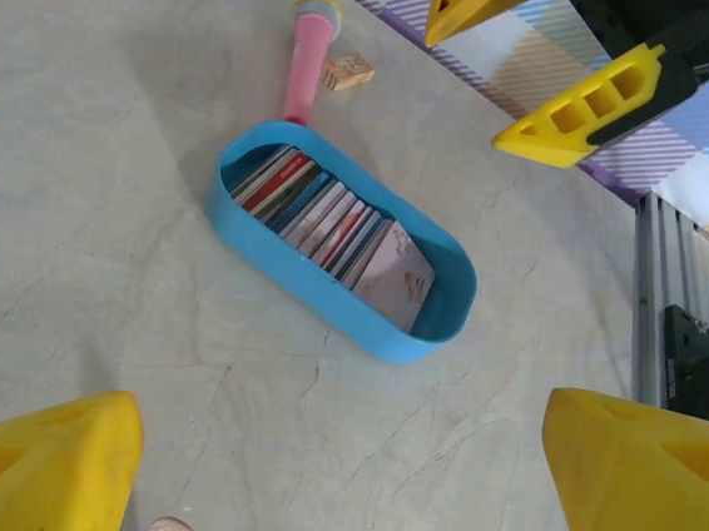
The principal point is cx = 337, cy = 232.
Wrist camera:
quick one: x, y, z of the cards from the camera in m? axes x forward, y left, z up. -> (0.337, 0.012, 0.009)
